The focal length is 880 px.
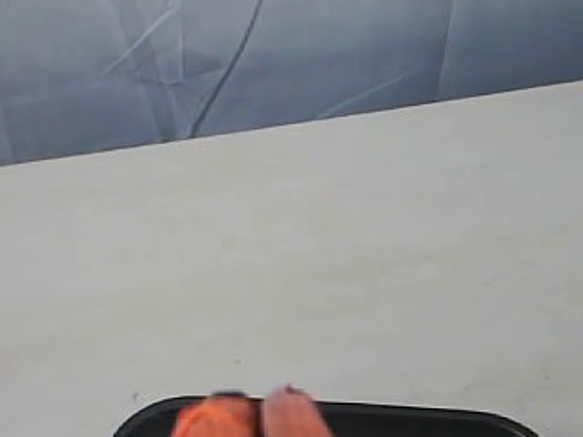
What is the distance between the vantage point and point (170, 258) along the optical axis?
615 mm

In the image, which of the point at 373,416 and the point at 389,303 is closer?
the point at 373,416

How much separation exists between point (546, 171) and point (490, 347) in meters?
0.19

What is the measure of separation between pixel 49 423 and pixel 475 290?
0.29 metres

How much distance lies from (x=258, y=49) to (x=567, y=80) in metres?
0.34

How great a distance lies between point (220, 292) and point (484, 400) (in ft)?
0.60

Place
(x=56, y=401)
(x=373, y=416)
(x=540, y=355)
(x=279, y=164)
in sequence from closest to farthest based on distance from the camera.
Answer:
1. (x=373, y=416)
2. (x=56, y=401)
3. (x=540, y=355)
4. (x=279, y=164)

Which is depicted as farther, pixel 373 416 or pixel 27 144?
pixel 27 144

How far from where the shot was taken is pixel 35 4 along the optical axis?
693 mm

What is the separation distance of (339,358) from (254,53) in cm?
33.2

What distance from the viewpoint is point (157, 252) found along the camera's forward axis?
2.029 ft

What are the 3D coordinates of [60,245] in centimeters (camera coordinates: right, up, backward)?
(-16.3, -1.9, -61.7)

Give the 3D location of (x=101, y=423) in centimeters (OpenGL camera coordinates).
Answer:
(-11.1, -12.0, -51.3)

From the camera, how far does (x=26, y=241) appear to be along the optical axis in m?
0.62

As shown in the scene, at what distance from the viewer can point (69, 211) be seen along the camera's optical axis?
644 mm

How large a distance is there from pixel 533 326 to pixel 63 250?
322 mm

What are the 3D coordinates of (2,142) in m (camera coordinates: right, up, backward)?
(-0.253, 0.066, -0.766)

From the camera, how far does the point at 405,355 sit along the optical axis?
56.6 centimetres

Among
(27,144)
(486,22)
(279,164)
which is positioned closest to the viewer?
(279,164)

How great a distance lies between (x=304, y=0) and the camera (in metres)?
0.76

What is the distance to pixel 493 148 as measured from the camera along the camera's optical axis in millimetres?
727

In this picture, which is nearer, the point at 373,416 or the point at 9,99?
the point at 373,416

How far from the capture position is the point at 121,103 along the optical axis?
780mm
